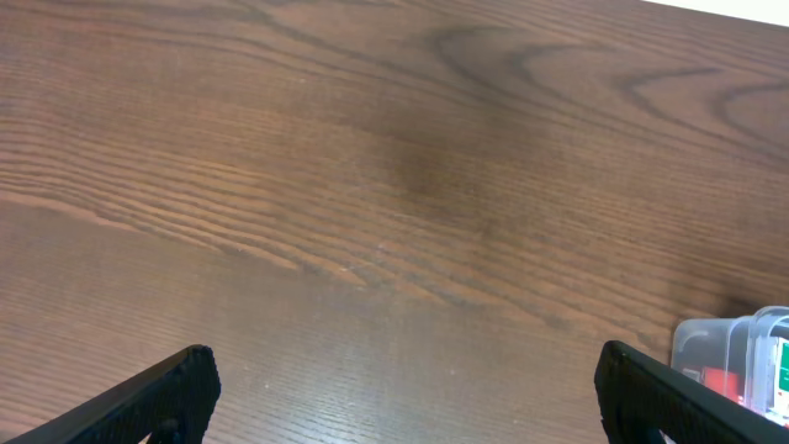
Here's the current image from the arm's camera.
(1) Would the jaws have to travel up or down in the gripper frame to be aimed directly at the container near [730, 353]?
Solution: down
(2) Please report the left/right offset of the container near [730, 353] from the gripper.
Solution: 25 centimeters to the right
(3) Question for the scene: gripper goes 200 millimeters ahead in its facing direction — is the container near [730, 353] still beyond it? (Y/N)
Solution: N
